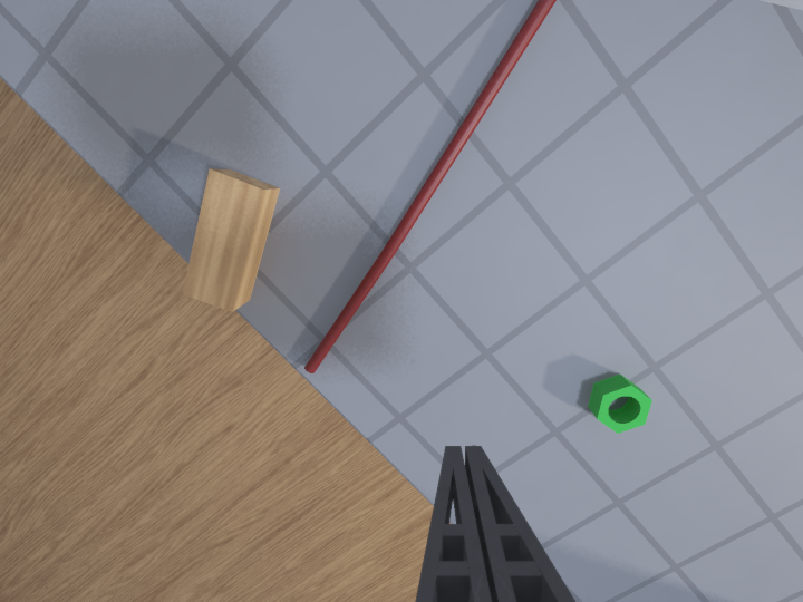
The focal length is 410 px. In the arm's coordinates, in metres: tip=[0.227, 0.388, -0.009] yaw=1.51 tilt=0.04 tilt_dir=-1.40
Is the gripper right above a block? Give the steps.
Block: at (230, 239)
Spot straight below the gripper: (448, 341)
Error right in the picture ≈ -0.079 m
Error up in the picture ≈ 0.046 m
Picture right, in the arm's axes = (cos(yaw), sin(yaw)) = (cos(1.51), sin(1.51)) = (0.061, 0.998)
Picture up, in the arm's axes = (-sin(yaw), cos(yaw)) = (-0.998, 0.061)
Move = error right × picture right + error up × picture up = -0.079 × (0.061, 0.998) + 0.046 × (-0.998, 0.061) = (-0.051, -0.076) m
Goal = tip + move = (0.227, 0.388) + (-0.051, -0.076) = (0.176, 0.312) m
Length of the move = √((-0.051)² + (-0.076)²) = 0.092 m
Lined up (within 0.02 m)? 0.092 ≥ 0.02, so no
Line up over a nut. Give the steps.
Nut: at (623, 414)
Spot straight below the gripper: (448, 341)
Error right in the picture ≈ 0.073 m
Error up in the picture ≈ -0.032 m
Picture right, in the arm's axes = (cos(yaw), sin(yaw)) = (cos(1.51), sin(1.51)) = (0.061, 0.998)
Picture up, in the arm's axes = (-sin(yaw), cos(yaw)) = (-0.998, 0.061)
Move = error right × picture right + error up × picture up = 0.073 × (0.061, 0.998) + (-0.032) × (-0.998, 0.061) = (0.036, 0.071) m
Goal = tip + move = (0.227, 0.388) + (0.036, 0.071) = (0.263, 0.459) m
Length of the move = √(0.036² + 0.071²) = 0.080 m
Lined up already (within 0.02 m)? 0.080 ≥ 0.02, so no
